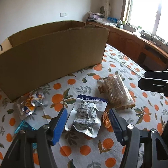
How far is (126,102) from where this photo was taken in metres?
0.153

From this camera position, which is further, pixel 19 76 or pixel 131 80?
pixel 131 80

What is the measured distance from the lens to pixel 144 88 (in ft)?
0.323

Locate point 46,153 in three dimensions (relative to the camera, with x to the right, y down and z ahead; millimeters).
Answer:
(-28, 50, 41)

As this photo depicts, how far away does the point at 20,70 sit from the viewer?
0.436 ft

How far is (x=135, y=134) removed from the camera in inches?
2.23

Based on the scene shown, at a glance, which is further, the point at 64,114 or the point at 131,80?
the point at 131,80

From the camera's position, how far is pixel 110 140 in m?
0.123

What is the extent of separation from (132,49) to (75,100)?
4.502 ft

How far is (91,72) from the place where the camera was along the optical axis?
0.245 metres

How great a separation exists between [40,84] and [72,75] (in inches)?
3.56

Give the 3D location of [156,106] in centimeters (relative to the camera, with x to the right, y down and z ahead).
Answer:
(21.0, 6.3, 17.2)

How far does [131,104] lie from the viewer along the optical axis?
0.491 ft

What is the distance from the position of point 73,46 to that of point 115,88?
0.130m

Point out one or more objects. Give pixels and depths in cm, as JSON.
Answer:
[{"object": "silver pouch", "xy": [85, 118], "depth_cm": 13.4}, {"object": "orange-print cloth", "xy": [83, 150], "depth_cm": 11.1}]

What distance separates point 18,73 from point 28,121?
0.099 meters

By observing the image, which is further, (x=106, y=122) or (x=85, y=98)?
(x=85, y=98)

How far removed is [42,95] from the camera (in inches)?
6.75
